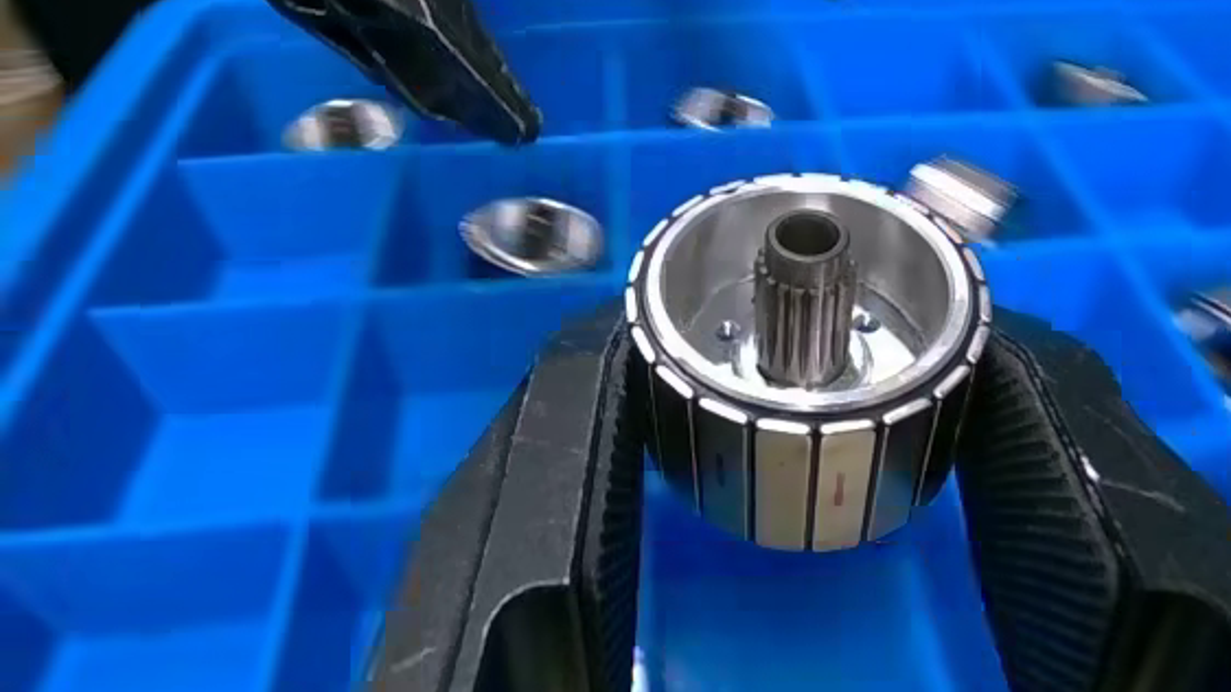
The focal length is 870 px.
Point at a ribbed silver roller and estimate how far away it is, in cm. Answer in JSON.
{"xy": [804, 347], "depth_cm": 8.1}
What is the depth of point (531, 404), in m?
0.07
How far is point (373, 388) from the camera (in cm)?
16.4
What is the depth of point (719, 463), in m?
0.08
